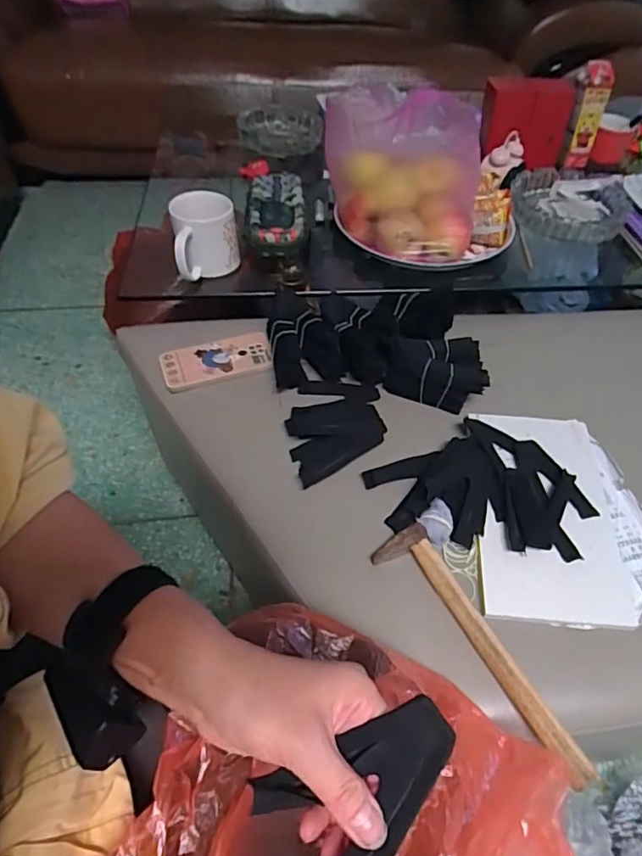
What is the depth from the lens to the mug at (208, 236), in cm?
78.8
